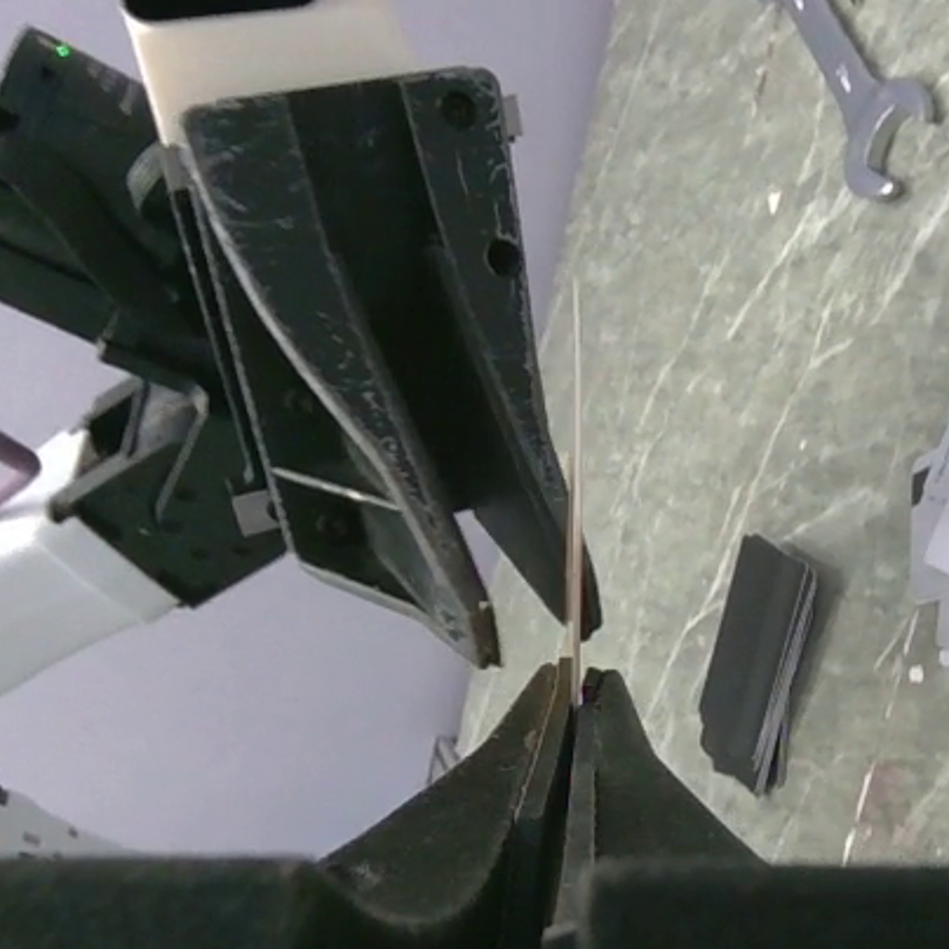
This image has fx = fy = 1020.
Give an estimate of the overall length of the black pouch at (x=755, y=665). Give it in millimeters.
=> The estimated length of the black pouch at (x=755, y=665) is 102 millimeters.
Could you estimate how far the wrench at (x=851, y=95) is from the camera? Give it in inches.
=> The z-distance from the camera to the wrench at (x=851, y=95) is 17.2 inches.
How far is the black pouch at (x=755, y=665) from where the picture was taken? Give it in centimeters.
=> The black pouch at (x=755, y=665) lies at roughly 43.4 centimeters from the camera.
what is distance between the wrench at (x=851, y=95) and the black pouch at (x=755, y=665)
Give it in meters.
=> Straight-line distance, the wrench at (x=851, y=95) to the black pouch at (x=755, y=665): 0.249 meters.
